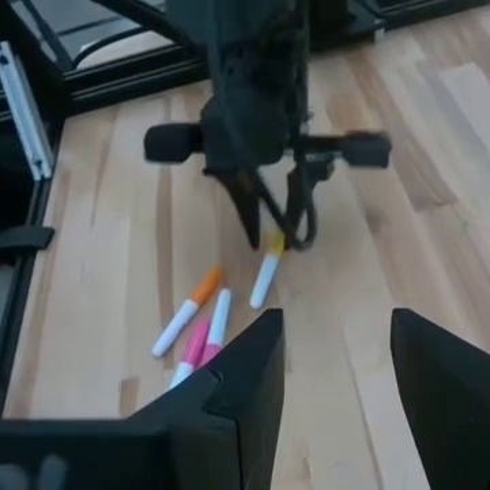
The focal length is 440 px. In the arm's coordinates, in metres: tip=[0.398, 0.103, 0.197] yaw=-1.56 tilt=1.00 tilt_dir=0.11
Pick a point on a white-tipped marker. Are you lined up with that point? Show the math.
White-tipped marker: at (276, 245)
Where the gripper would land, going straight down: (365, 471)
Error right in the picture ≈ -0.061 m
Error up in the picture ≈ 0.181 m
Picture right, in the arm's axes = (cos(yaw), sin(yaw)) = (cos(-1.56), sin(-1.56)) = (0.011, -1.000)
Picture up, in the arm's axes = (-sin(yaw), cos(yaw)) = (1.000, 0.011)
Move = error right × picture right + error up × picture up = -0.061 × (0.011, -1.000) + 0.181 × (1.000, 0.011) = (0.180, 0.063) m
New position = tip + move = (0.398, 0.103) + (0.180, 0.063) = (0.578, 0.166) m
Length of the move = √(0.180² + 0.063²) = 0.191 m
Lined up (within 0.02 m)? 0.191 ≥ 0.02, so no
